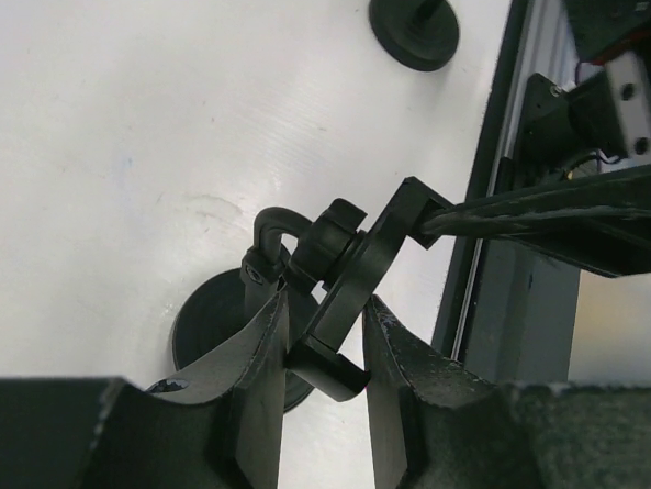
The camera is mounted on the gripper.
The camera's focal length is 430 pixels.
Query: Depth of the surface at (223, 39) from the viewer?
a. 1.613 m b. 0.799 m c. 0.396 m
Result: c.
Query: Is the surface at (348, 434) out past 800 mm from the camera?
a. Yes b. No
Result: b.
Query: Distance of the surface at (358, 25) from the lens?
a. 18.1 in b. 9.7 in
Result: a.
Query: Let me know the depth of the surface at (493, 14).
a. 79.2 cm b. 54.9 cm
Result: b.
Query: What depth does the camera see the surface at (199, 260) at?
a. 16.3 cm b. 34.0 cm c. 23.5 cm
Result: b.
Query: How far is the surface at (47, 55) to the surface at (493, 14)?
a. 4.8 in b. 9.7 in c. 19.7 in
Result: c.
